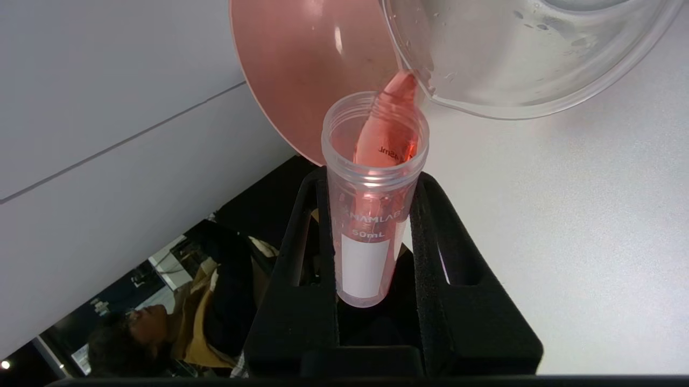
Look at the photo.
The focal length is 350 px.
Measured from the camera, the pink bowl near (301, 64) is 279 millimetres away.
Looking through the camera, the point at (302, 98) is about 284 millimetres away.
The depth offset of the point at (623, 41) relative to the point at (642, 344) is -91 millimetres.
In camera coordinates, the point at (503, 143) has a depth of 243 millimetres.
